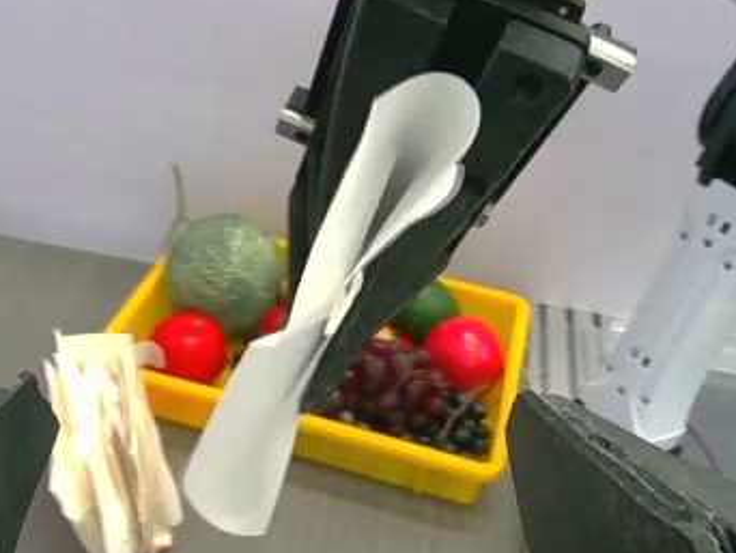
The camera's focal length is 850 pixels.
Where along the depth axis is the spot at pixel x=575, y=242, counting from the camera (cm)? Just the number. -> 92.1
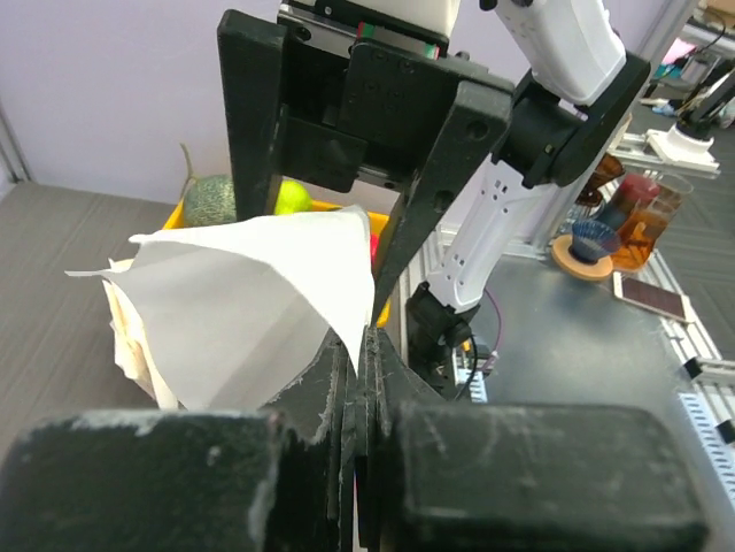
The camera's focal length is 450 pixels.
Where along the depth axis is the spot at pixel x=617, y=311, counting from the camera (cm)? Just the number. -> 84.6
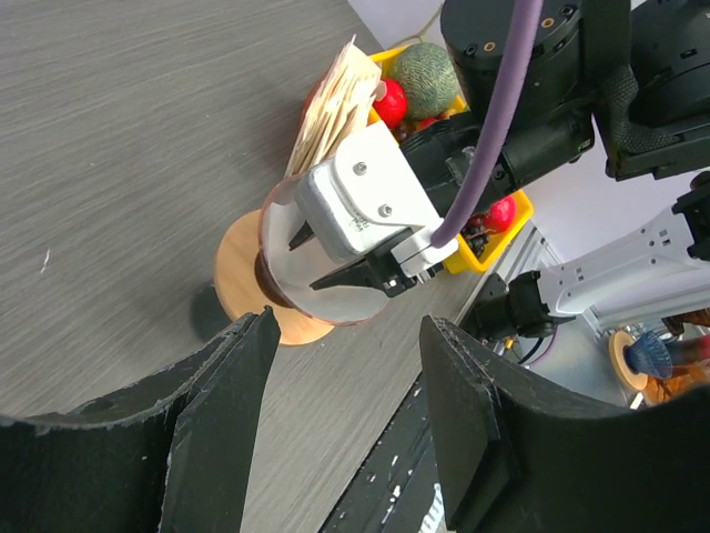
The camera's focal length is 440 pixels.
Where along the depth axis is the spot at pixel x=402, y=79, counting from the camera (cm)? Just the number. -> 68.4
